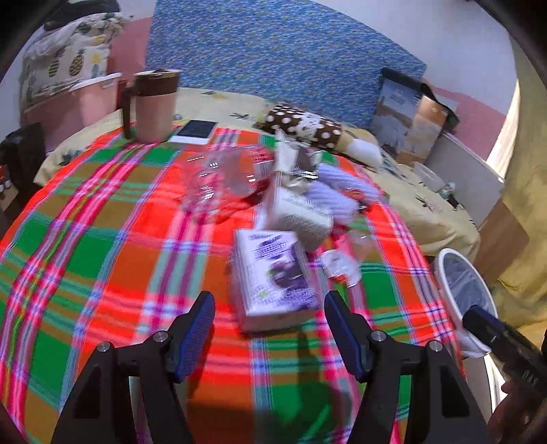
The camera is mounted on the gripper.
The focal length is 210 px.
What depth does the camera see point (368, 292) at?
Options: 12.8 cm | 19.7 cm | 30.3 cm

19.7 cm

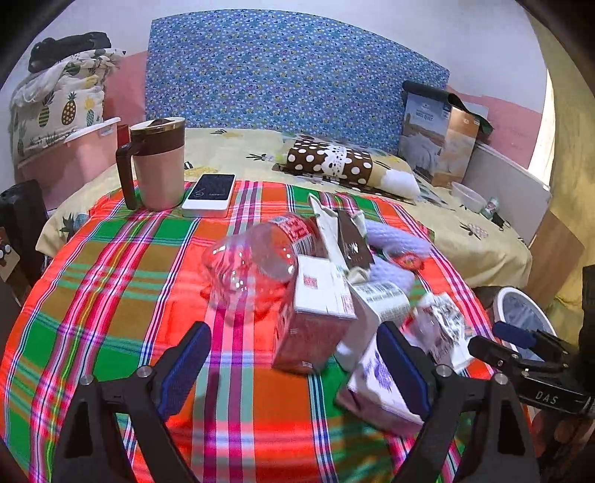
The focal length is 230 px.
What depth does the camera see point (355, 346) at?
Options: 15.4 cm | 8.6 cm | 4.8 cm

15.4 cm

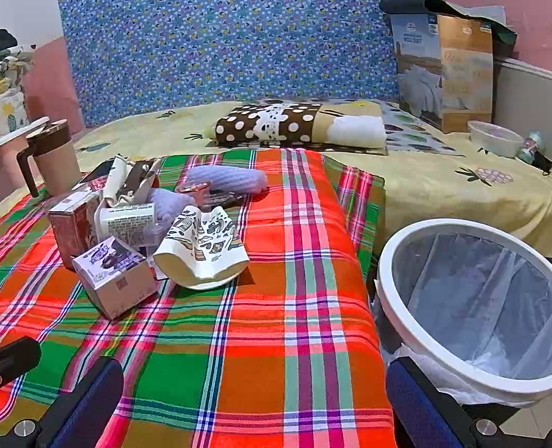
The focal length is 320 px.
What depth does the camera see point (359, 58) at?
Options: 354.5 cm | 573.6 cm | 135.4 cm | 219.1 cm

135.4 cm

